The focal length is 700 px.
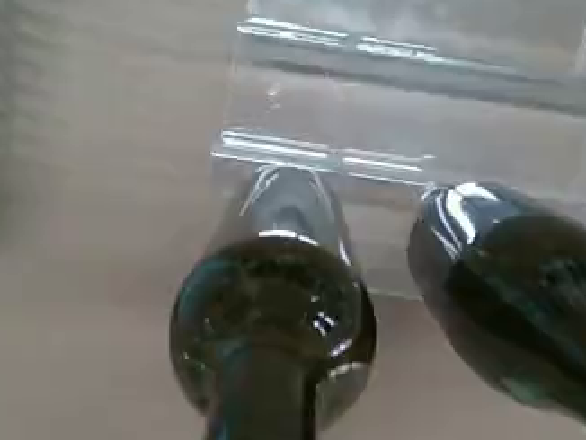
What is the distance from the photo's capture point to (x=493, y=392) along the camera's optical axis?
61.4 centimetres

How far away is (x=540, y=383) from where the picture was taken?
258 millimetres

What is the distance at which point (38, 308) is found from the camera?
0.596 metres

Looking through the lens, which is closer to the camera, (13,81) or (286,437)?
(286,437)

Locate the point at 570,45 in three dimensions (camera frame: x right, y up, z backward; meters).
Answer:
(0.223, 0.139, -0.564)

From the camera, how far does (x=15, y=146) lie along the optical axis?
573 millimetres

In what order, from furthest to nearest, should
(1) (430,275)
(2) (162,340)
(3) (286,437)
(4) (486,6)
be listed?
(2) (162,340)
(4) (486,6)
(1) (430,275)
(3) (286,437)

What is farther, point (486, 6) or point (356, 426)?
point (356, 426)

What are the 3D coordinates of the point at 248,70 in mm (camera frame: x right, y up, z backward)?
(-36, 119, -565)

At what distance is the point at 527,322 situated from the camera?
269mm

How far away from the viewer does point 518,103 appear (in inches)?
22.50

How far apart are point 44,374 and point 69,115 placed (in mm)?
228

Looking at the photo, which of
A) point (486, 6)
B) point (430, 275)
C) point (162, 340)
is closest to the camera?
point (430, 275)

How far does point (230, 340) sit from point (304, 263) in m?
0.037

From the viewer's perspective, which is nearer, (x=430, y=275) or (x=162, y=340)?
(x=430, y=275)

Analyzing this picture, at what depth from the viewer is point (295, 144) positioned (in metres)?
0.575

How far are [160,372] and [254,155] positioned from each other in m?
0.209

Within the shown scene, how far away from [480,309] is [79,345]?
412mm

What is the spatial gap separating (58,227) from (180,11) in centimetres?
20.5

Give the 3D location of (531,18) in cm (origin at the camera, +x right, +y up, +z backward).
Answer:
(18.9, 16.0, -56.0)

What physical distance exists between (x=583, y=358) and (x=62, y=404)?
49.8 cm

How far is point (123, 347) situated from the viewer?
0.603 metres

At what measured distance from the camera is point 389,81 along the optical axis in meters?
0.567
